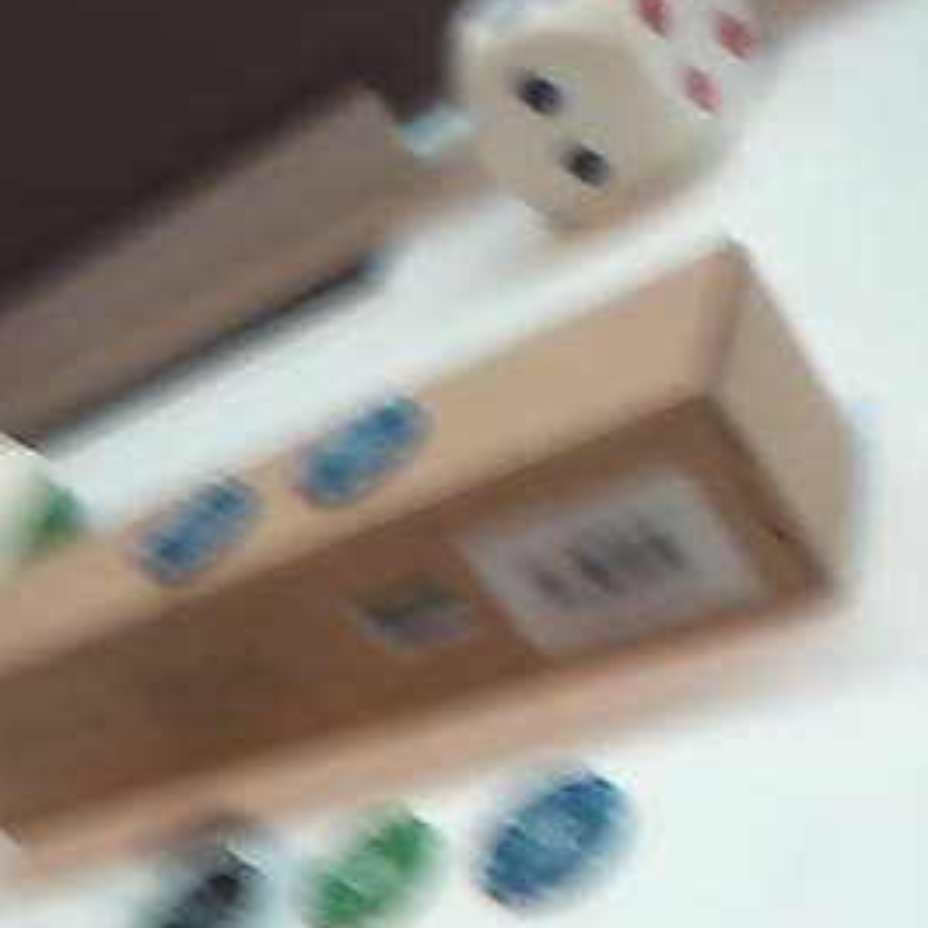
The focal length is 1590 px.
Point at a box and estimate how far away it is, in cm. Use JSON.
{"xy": [695, 369], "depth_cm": 34.3}
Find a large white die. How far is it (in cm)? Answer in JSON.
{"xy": [597, 57], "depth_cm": 56.0}
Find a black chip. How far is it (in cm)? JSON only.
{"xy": [201, 908], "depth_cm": 43.9}
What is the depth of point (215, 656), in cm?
44.3
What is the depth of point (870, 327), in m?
0.439
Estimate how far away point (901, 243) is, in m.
0.459
